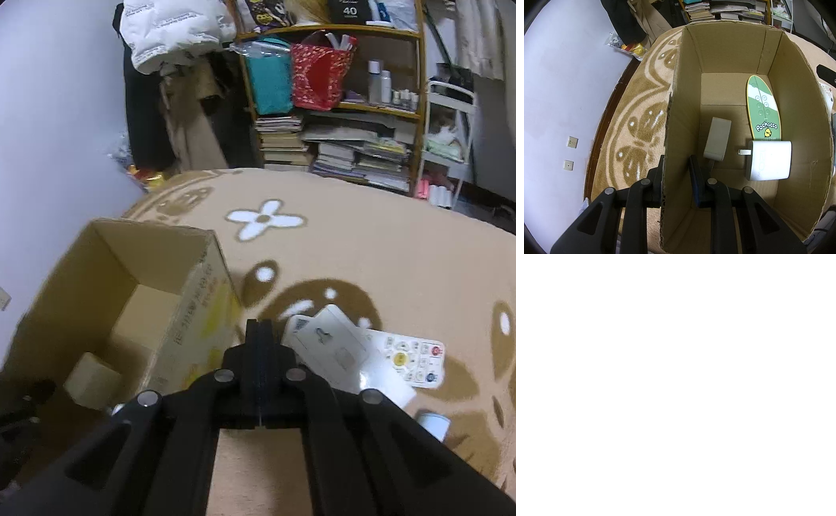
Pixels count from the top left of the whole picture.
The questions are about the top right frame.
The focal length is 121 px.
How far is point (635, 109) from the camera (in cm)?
27.6
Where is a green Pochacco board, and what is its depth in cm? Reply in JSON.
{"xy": [763, 109], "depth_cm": 14.9}
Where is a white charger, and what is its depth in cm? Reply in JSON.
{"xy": [770, 160], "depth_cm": 10.9}
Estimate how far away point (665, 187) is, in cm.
7.5
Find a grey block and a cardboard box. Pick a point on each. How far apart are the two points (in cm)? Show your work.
Grey block: at (717, 141), depth ≈ 13.0 cm
Cardboard box: at (735, 53), depth ≈ 14.4 cm
Difference across the image ≈ 13.6 cm
Depth difference = 14.4 - 13.0 = 1.4 cm
Total distance = sqrt(difference across the image^2 + depth difference^2) = sqrt(13.6^2 + 1.4^2) = 13.7 cm
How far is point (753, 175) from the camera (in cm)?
11.3
